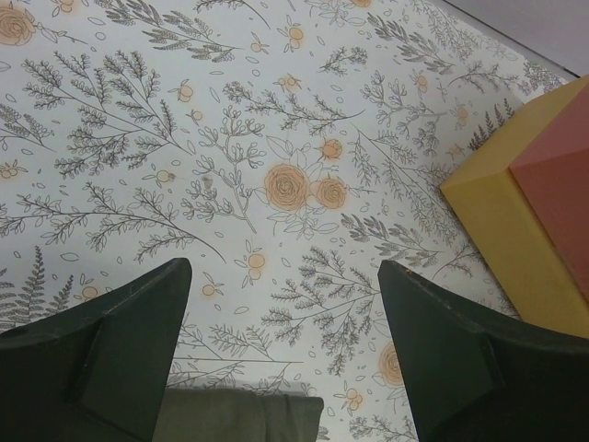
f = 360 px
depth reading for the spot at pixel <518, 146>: 0.306 meters
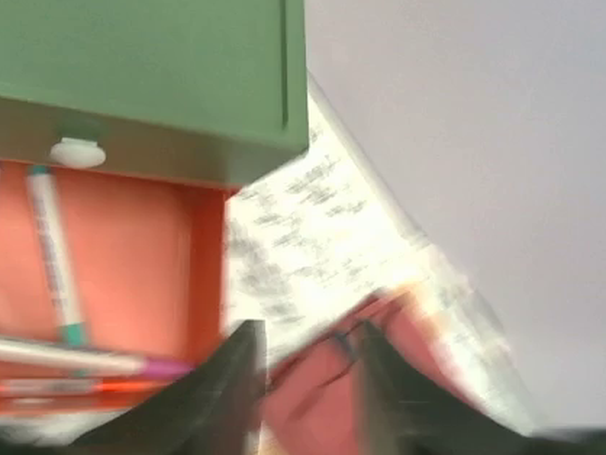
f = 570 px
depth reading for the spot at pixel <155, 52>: 0.228 meters
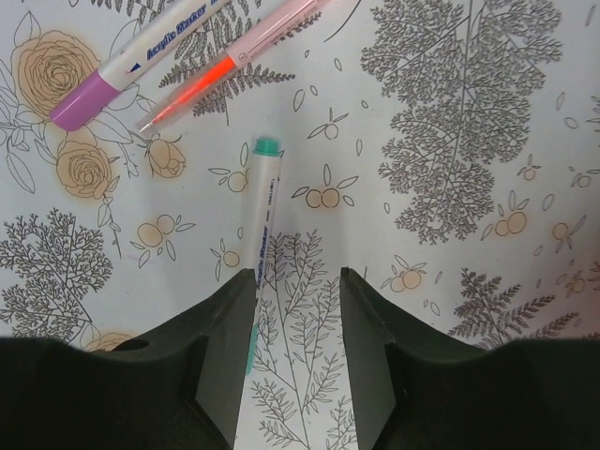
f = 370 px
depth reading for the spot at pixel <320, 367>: 0.203 meters
